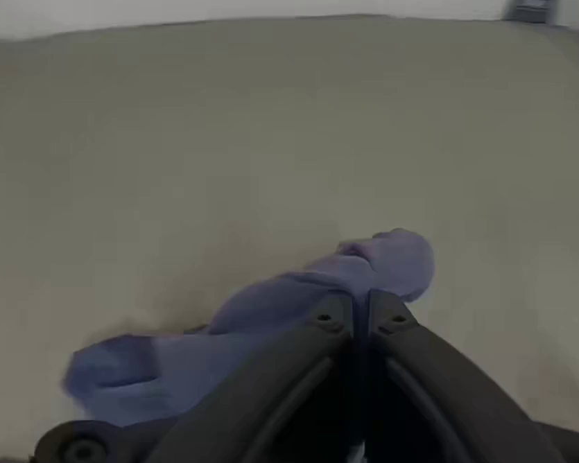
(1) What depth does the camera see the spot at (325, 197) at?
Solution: 49.5 cm.
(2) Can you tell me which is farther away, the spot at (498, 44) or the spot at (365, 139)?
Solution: The spot at (498, 44).
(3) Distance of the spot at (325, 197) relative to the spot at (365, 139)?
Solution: 13.2 cm.
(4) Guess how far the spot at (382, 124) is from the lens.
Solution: 58.5 cm.
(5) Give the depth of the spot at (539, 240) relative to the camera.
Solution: 44.3 cm.
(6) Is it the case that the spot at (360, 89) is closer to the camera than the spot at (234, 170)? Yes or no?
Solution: No.
